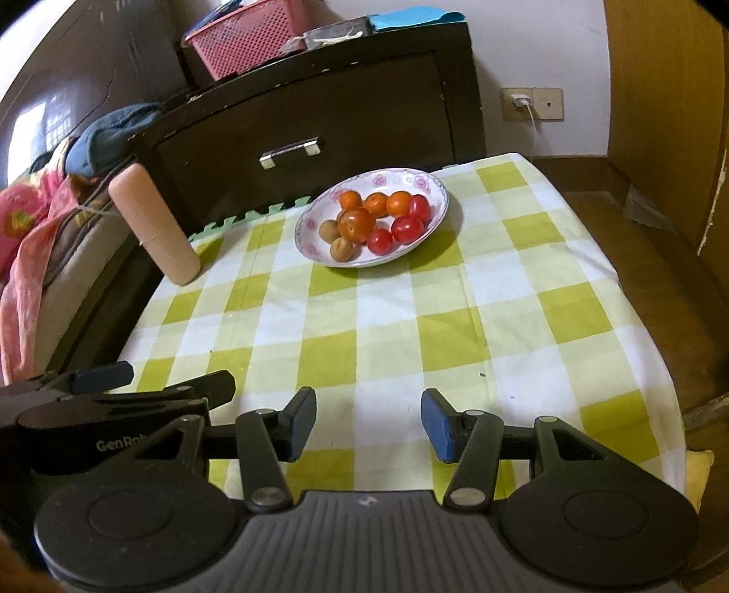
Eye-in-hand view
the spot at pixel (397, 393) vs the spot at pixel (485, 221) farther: the spot at pixel (485, 221)
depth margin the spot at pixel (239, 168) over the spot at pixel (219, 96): 10 centimeters
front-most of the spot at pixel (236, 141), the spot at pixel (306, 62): the spot at pixel (306, 62)
